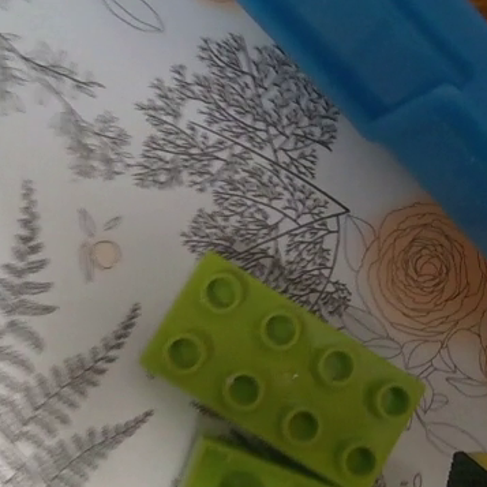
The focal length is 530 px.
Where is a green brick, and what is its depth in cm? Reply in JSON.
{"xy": [233, 343], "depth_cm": 12.4}
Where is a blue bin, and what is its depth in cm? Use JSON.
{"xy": [388, 38], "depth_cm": 9.9}
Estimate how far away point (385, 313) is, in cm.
14.9
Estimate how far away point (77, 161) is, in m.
0.142
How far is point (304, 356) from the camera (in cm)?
12.6
